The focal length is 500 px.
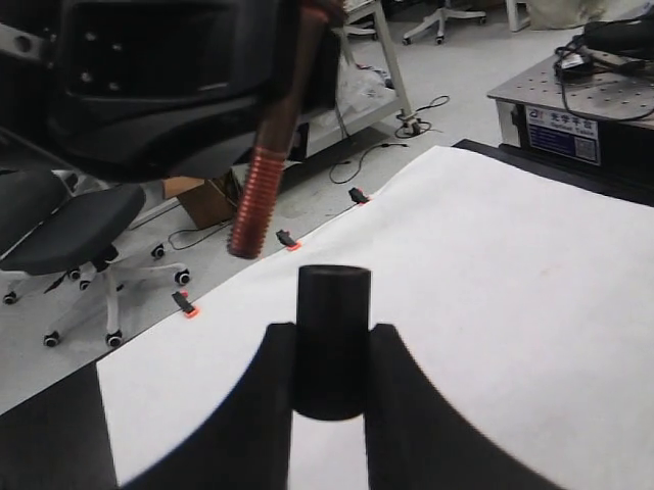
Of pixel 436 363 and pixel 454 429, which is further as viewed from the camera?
pixel 436 363

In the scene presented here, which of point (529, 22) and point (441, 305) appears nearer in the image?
point (441, 305)

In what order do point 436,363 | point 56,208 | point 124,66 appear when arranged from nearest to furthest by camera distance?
point 124,66, point 436,363, point 56,208

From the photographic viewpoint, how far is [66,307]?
2209 mm

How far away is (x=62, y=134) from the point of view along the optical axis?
138 millimetres

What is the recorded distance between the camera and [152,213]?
2.615m

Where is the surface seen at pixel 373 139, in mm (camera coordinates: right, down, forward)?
(206, -415, 2464)

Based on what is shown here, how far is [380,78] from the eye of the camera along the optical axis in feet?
8.225

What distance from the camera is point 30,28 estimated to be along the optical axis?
0.130 m

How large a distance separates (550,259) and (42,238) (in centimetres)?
190.0

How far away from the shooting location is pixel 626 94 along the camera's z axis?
2.022 feet

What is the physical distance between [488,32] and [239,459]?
3.415 meters

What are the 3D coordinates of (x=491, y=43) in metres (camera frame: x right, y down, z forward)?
(0.937, -1.059, 2.953)

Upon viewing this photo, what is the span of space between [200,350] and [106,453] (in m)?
0.135

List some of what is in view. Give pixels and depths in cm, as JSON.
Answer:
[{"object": "sleeve", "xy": [334, 296], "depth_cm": 11.5}, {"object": "office chair", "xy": [93, 230], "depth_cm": 177.1}]

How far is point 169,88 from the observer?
0.426 ft

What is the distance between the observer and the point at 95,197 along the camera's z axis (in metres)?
2.018

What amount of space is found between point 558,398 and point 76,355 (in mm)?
1930
